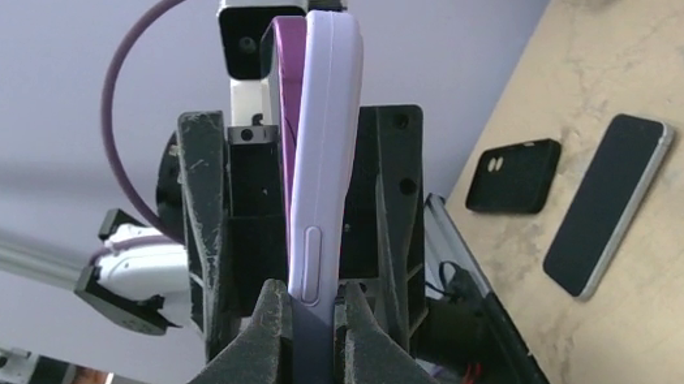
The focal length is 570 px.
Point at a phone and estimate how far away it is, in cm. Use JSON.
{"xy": [623, 165], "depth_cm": 43.1}
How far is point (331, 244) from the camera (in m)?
0.124
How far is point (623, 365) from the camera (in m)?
0.383
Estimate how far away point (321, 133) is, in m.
0.120
